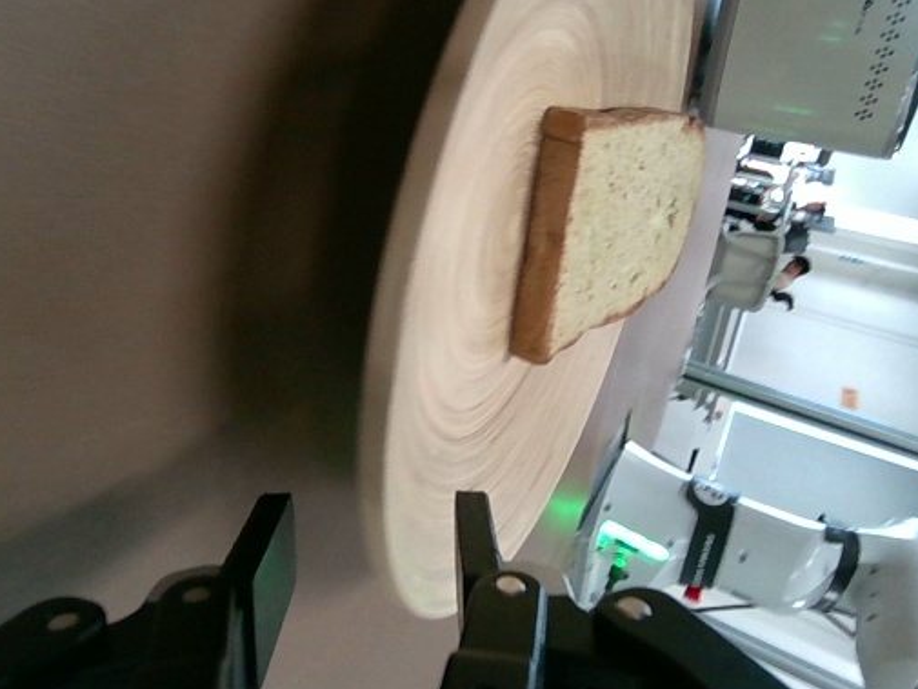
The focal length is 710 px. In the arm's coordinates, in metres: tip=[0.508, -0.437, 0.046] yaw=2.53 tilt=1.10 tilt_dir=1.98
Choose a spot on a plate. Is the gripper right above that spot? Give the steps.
Plate: at (595, 42)
Going straight down, the gripper lands at: (220, 452)
Gap right in the image ≈ 0.209 m
Gap up in the image ≈ 0.060 m
Image right, in the arm's axes = (cos(yaw), sin(yaw)) = (cos(2.53), sin(2.53)) = (-0.819, 0.574)
Image up, in the arm's axes = (-sin(yaw), cos(yaw)) = (-0.574, -0.819)
Move = gap right * image right + gap up * image up = 0.209 * (-0.819, 0.574) + 0.060 * (-0.574, -0.819) = (-0.206, 0.071) m
Goal = tip + move = (0.508, -0.437) + (-0.206, 0.071) = (0.302, -0.366) m
Length of the move = sqrt((-0.206)^2 + 0.071^2) = 0.218 m
Lined up (within 0.02 m)? 0.218 >= 0.02, so no
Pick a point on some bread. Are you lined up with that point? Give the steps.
Bread: at (606, 229)
Going straight down, the gripper lands at: (220, 452)
Gap right in the image ≈ 0.190 m
Gap up in the image ≈ -0.015 m, ignoring height (the point only appears above the landing spot because of the viewpoint)
Image right, in the arm's axes = (cos(yaw), sin(yaw)) = (cos(2.53), sin(2.53)) = (-0.819, 0.574)
Image up, in the arm's axes = (-sin(yaw), cos(yaw)) = (-0.574, -0.819)
Move = gap right * image right + gap up * image up = 0.190 * (-0.819, 0.574) + (-0.015) * (-0.574, -0.819) = (-0.147, 0.121) m
Goal = tip + move = (0.508, -0.437) + (-0.147, 0.121) = (0.361, -0.316) m
Length of the move = sqrt((-0.147)^2 + 0.121^2) = 0.190 m
Lined up (within 0.02 m)? 0.190 >= 0.02, so no
